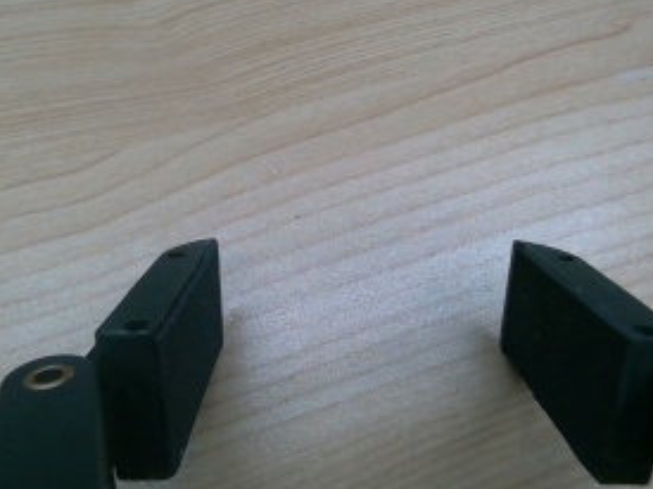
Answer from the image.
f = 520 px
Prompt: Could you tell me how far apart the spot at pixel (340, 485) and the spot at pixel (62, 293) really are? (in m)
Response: 0.073 metres.

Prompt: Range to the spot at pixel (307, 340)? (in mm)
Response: 109 millimetres.

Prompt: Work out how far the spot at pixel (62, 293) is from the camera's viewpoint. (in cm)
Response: 11.4 centimetres.

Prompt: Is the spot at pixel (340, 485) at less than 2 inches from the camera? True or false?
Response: False.

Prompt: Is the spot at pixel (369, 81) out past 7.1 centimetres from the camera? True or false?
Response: True.

